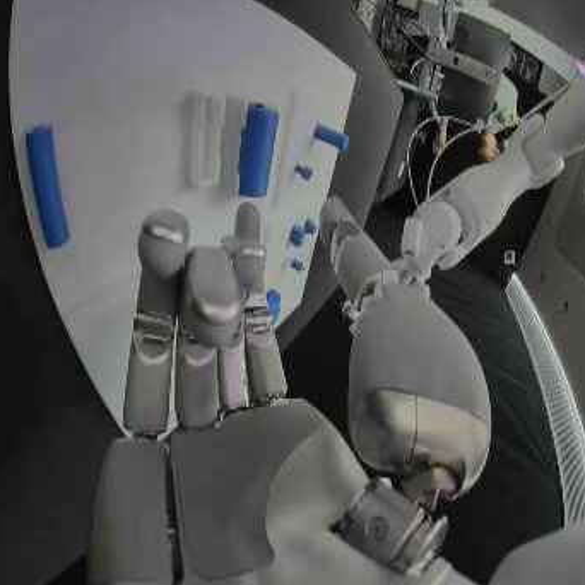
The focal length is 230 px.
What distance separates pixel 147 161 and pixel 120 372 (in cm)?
14.9

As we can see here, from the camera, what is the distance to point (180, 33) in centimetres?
9.4

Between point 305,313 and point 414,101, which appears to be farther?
point 414,101

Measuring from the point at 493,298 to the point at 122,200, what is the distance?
107.54 inches

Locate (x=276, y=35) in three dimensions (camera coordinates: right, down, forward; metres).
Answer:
(-0.014, -0.181, 0.149)

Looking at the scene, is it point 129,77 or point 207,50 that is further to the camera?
point 207,50

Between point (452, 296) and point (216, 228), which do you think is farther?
point (452, 296)

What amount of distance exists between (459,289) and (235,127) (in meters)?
2.27

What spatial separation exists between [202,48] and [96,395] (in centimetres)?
24.8

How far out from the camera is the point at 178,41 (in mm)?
97

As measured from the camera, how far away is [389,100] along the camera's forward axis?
0.46 meters

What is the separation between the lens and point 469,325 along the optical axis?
1432 mm

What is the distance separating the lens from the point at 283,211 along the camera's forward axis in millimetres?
288

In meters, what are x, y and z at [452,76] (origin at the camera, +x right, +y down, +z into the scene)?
(0.861, -0.893, 0.809)

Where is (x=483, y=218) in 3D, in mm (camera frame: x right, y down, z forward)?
(335, -96, 309)

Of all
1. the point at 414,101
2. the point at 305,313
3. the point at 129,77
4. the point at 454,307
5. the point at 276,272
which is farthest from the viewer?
the point at 454,307

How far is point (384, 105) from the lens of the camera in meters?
0.45

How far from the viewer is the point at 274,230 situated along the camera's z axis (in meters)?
0.29

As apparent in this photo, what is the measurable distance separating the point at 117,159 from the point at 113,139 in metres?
0.01

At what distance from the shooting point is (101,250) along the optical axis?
4.74 inches

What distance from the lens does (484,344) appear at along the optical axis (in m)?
1.30

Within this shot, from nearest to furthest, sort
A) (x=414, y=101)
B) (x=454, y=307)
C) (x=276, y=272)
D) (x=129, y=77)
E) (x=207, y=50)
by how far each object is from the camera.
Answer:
1. (x=129, y=77)
2. (x=207, y=50)
3. (x=276, y=272)
4. (x=414, y=101)
5. (x=454, y=307)

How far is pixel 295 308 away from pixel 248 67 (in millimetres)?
423
